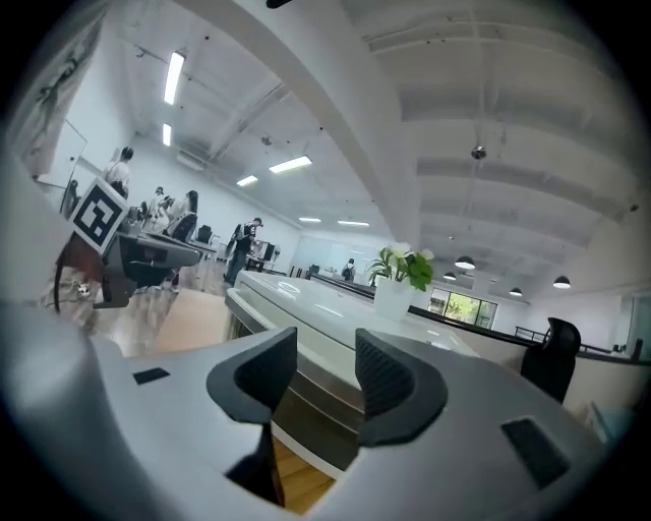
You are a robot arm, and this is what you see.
Depth-wise, pixel (357, 191) or pixel (361, 117): which comes first?
Pixel (361, 117)
Find the depth of pixel (206, 215). Use m.
~4.58 meters
Tell me how far into the scene pixel (363, 196) sits, measured from the camera. Use m.
~4.61 meters
From this vantage point, how far off is pixel (250, 295), in m?
~0.24 meters
Give the depth of pixel (246, 182) relative to the camera. Use m.
~4.15 meters
